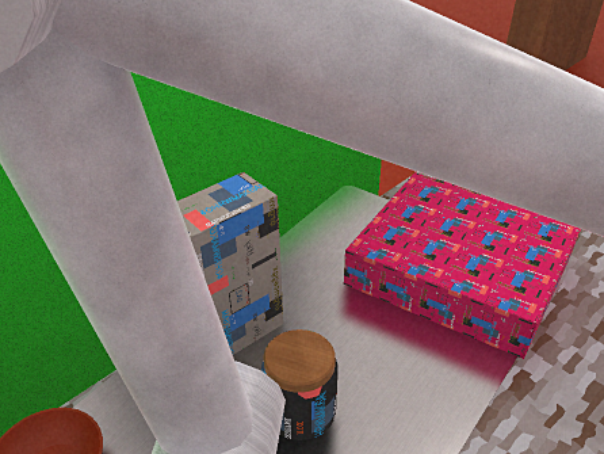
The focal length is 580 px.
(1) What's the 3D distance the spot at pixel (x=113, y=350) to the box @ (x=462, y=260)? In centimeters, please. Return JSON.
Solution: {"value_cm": 54.6}
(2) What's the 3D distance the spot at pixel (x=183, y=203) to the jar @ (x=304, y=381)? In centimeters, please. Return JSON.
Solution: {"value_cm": 22.8}
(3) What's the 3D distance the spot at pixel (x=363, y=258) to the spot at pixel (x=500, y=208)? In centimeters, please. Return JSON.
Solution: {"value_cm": 23.1}
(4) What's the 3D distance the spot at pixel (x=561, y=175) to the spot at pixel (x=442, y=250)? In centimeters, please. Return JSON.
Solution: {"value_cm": 51.6}
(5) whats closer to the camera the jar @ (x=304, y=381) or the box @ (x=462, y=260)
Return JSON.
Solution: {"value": "jar"}
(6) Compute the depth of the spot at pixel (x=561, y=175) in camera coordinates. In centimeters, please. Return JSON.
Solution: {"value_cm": 27.3}
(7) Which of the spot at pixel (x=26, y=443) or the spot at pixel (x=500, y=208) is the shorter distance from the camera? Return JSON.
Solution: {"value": "spot at pixel (x=26, y=443)"}
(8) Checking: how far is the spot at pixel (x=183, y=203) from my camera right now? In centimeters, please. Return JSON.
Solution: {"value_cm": 62.9}
